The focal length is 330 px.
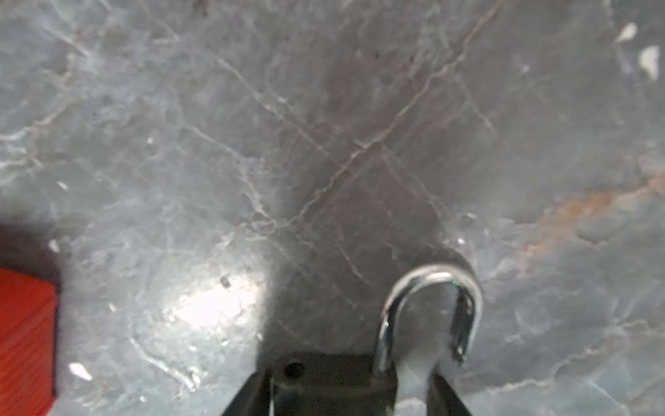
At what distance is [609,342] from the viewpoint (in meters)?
0.088

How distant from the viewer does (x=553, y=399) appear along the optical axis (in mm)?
97

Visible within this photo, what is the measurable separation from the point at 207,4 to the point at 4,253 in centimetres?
7.8

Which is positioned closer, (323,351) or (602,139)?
(602,139)

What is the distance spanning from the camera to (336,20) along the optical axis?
64mm

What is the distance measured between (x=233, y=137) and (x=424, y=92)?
0.042m

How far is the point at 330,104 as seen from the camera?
70 millimetres

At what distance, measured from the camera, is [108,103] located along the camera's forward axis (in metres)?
0.072

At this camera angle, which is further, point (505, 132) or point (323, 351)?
point (323, 351)

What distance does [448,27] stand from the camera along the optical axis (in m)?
0.063

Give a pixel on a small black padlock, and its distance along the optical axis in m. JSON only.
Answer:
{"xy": [330, 410], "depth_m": 0.083}

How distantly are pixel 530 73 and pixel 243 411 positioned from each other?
0.302ft

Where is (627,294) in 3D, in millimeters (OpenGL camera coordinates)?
(76, -21, -83)

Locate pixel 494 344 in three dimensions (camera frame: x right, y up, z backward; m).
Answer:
(0.045, -0.035, -0.090)

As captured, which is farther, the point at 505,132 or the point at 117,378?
the point at 117,378

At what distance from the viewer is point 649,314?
0.084 m

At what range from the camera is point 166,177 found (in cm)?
7.7

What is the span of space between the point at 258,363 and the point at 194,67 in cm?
7.4
